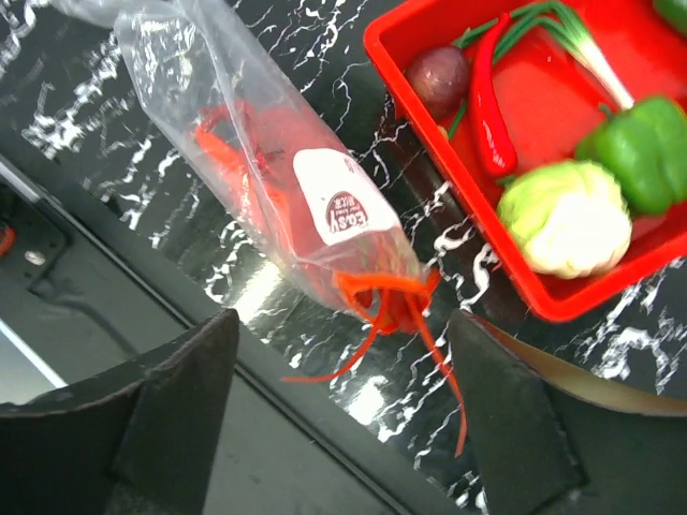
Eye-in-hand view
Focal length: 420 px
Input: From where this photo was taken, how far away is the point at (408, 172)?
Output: Roughly 41.5 centimetres from the viewpoint.
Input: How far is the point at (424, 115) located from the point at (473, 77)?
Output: About 8.1 centimetres apart.
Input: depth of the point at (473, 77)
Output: Depth: 37.8 centimetres.
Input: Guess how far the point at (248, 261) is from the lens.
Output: Approximately 42.0 centimetres.
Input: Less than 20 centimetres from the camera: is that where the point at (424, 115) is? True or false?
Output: false
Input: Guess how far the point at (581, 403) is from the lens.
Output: It's about 6.6 centimetres away.
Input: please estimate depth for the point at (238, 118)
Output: Looks like 24.4 centimetres.
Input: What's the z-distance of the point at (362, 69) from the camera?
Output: It's roughly 43.9 centimetres from the lens.
